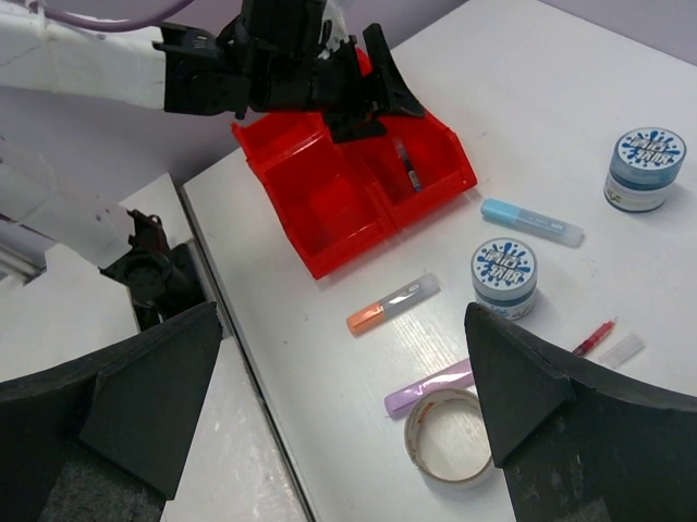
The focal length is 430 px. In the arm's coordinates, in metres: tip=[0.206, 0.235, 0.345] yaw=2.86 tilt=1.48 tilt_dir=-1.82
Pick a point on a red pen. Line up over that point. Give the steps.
Red pen: at (596, 337)
Going straight down, the gripper lands at: (456, 462)
Gap right in the picture ~ 0.151 m
Gap up in the picture ~ 0.107 m
Picture right, in the arm's axes = (cos(yaw), sin(yaw)) = (cos(2.86), sin(2.86)) = (-0.961, 0.278)
Picture up, in the arm's axes = (-sin(yaw), cos(yaw)) = (-0.278, -0.961)
Move = gap right * picture right + gap up * picture up = 0.151 * (-0.961, 0.278) + 0.107 * (-0.278, -0.961) = (-0.175, -0.061) m
New position = tip + move = (0.206, 0.235) + (-0.175, -0.061) = (0.031, 0.174) m
Length of the move = sqrt((-0.175)**2 + (-0.061)**2) = 0.185 m
Already lined up (within 0.02 m)? 0.185 >= 0.02, so no
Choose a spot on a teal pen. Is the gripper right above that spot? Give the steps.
Teal pen: at (502, 212)
Going straight down, the gripper lands at: (456, 462)
Gap right in the picture ~ 0.090 m
Gap up in the picture ~ 0.271 m
Picture right, in the arm's axes = (cos(yaw), sin(yaw)) = (cos(2.86), sin(2.86)) = (-0.961, 0.278)
Picture up, in the arm's axes = (-sin(yaw), cos(yaw)) = (-0.278, -0.961)
Move = gap right * picture right + gap up * picture up = 0.090 * (-0.961, 0.278) + 0.271 * (-0.278, -0.961) = (-0.162, -0.235) m
New position = tip + move = (0.206, 0.235) + (-0.162, -0.235) = (0.044, 0.000) m
Length of the move = sqrt((-0.162)**2 + (-0.235)**2) = 0.285 m
Lined up (within 0.02 m)? 0.285 >= 0.02, so no
